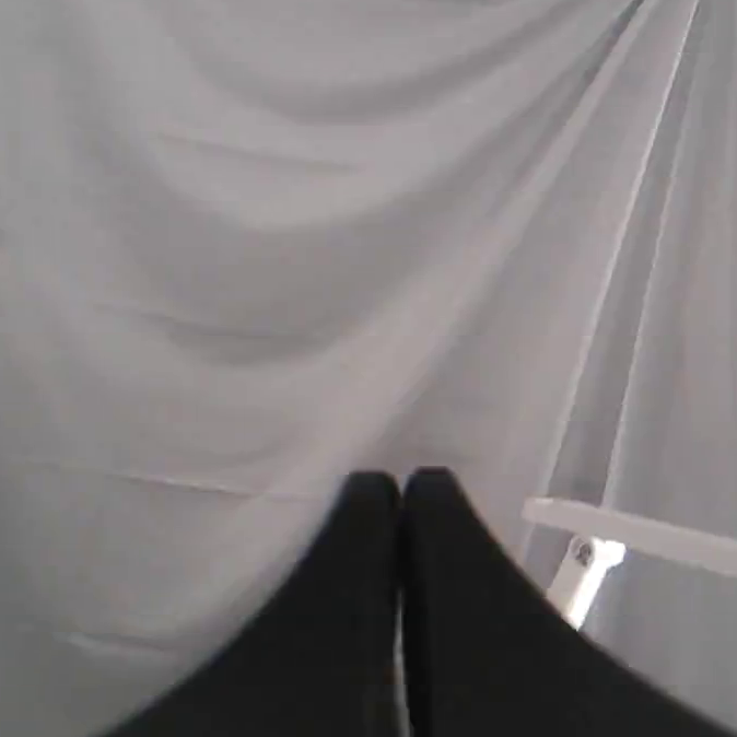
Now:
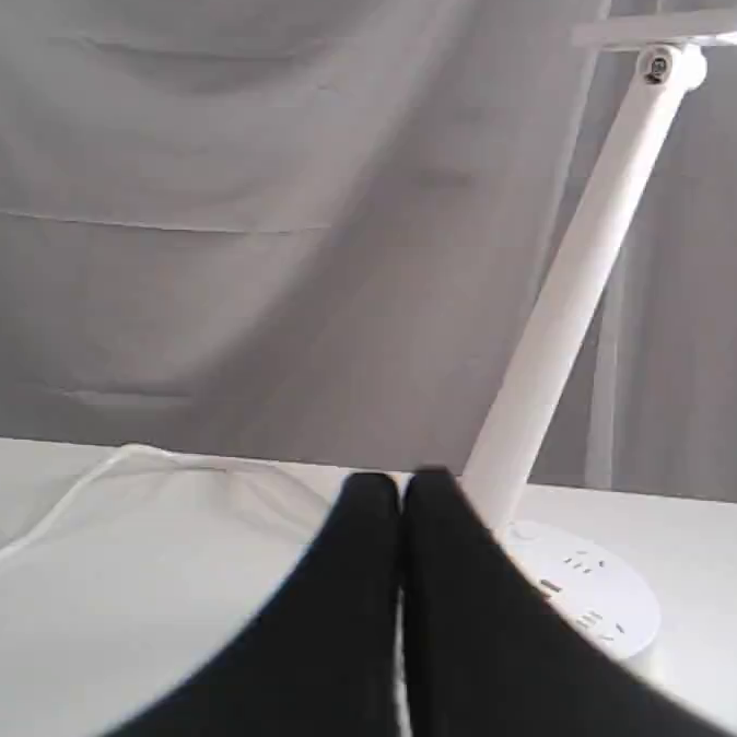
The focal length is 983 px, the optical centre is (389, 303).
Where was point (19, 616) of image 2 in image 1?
out of view
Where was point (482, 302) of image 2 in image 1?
hidden
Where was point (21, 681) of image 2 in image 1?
out of view
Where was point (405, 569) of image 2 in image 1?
on the gripper
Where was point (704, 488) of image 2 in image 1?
out of view
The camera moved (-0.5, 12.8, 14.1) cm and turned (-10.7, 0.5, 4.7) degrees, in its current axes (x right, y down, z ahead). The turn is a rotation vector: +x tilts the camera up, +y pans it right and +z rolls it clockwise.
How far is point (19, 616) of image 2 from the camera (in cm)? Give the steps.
Match in image 1: out of view, so can't triangulate
Depth ≈ 50.3 cm
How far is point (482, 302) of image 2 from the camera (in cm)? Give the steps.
Match in image 1: hidden, so can't triangulate
Depth ≈ 142.7 cm
